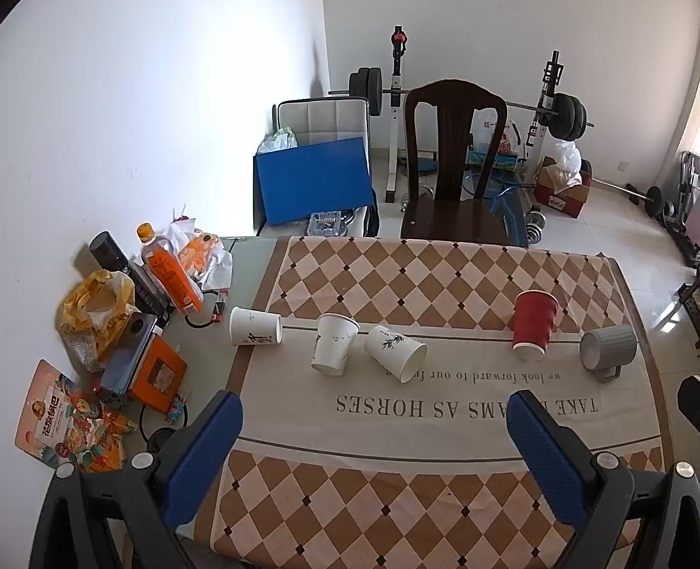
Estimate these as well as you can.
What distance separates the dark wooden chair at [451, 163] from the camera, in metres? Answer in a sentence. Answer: The dark wooden chair at [451, 163] is at a depth of 1.252 m.
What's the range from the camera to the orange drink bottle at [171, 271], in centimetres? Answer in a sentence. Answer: From where the picture was taken, the orange drink bottle at [171, 271] is about 54.9 cm away.
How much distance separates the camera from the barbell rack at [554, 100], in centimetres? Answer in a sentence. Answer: In camera coordinates, the barbell rack at [554, 100] has a depth of 150.4 cm.
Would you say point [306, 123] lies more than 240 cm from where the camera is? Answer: No
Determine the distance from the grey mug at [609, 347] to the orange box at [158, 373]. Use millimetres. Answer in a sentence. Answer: In the real scene, the grey mug at [609, 347] and the orange box at [158, 373] are separated by 810 mm, point to point.
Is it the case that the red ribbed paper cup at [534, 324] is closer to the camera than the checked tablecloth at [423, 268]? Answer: Yes
